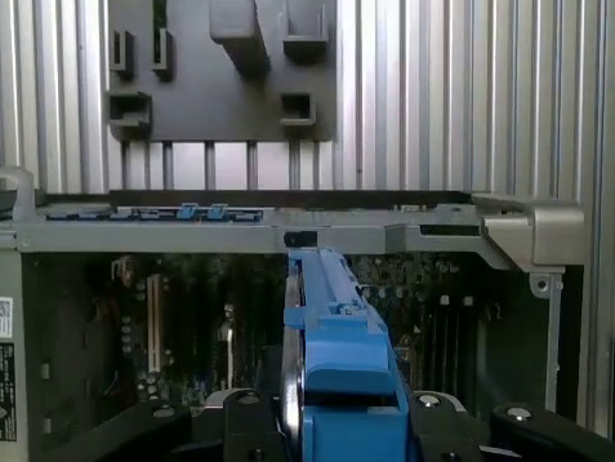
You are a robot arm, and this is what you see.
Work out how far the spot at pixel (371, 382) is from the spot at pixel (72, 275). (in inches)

13.1 in

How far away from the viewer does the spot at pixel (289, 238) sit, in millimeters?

303 mm

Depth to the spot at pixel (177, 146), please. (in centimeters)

46.0 cm

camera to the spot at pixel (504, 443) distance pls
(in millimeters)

109 mm

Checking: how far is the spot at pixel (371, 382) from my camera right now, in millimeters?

104 mm

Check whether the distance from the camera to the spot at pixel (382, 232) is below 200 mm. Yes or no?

No

